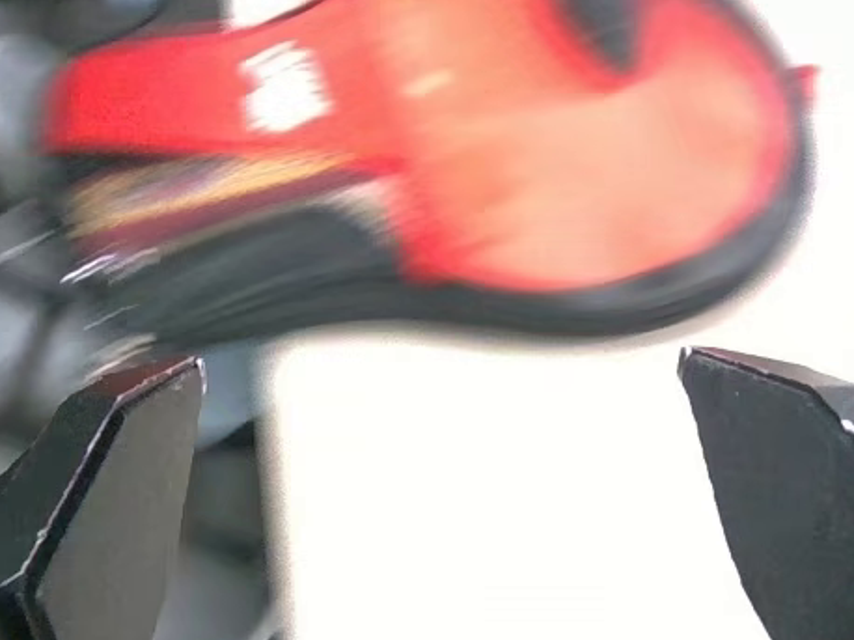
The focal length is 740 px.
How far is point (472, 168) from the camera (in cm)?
25.8
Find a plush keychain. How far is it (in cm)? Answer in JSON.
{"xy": [528, 129], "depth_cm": 26.6}
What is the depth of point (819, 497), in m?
0.075
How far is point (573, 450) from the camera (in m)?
0.234
